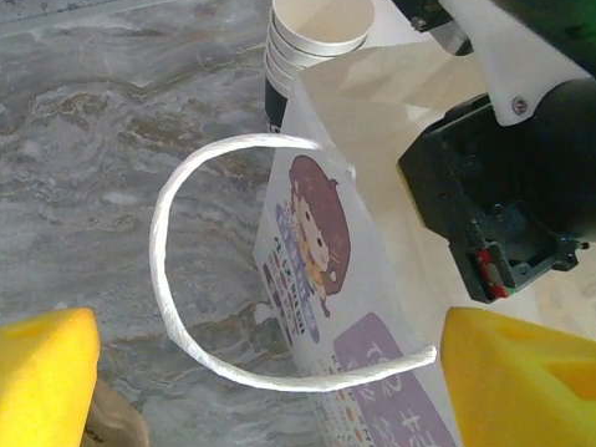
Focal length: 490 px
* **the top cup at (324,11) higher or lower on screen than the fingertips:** Higher.
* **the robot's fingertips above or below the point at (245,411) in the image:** Above.
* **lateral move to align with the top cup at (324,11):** Right 4.9 centimeters.
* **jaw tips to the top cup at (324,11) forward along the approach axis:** 37.5 centimeters.
